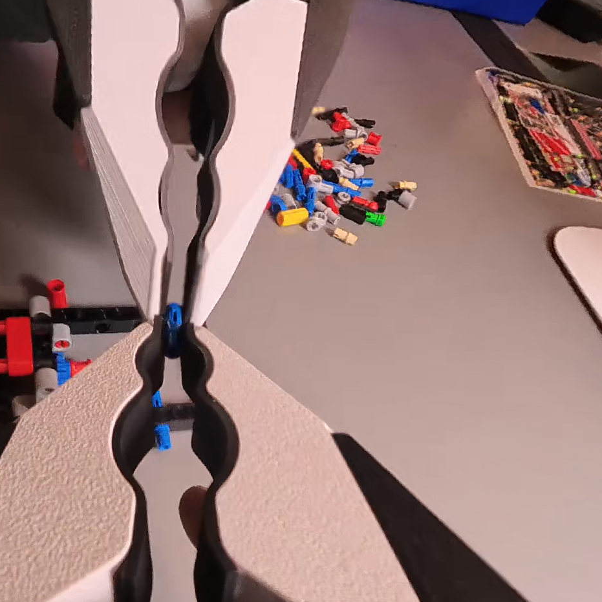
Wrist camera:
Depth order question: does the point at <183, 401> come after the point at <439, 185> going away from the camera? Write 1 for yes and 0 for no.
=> 0
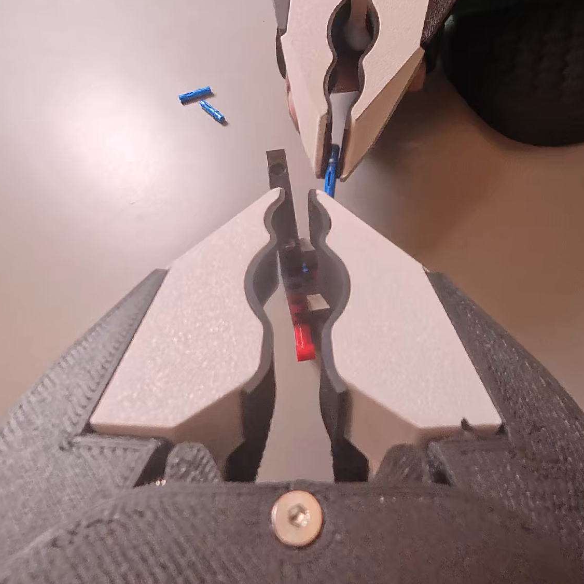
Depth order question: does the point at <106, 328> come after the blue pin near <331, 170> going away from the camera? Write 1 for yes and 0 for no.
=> 0
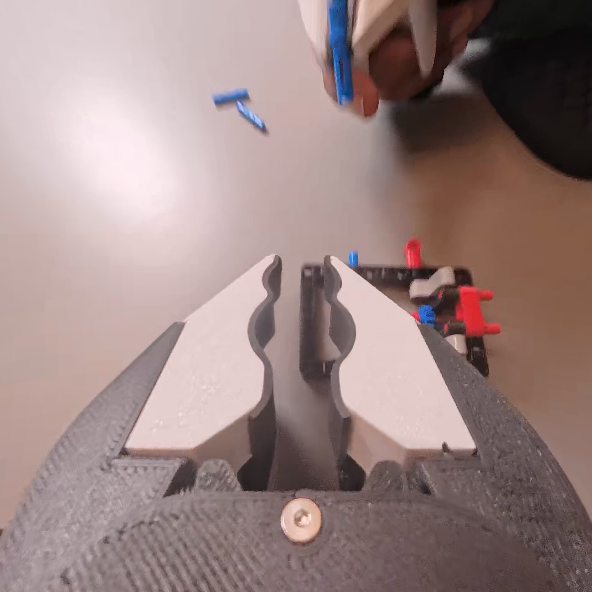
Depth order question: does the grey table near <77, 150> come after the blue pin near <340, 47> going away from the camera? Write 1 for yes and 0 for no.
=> 1
